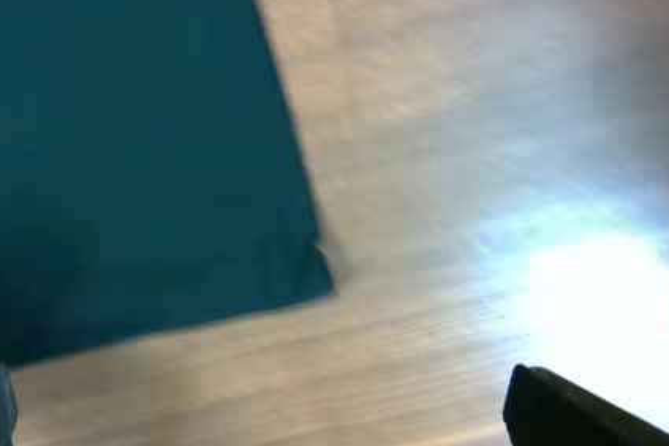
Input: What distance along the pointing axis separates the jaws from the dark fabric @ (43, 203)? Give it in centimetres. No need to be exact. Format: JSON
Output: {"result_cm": 22}
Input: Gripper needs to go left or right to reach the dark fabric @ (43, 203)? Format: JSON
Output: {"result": "left"}
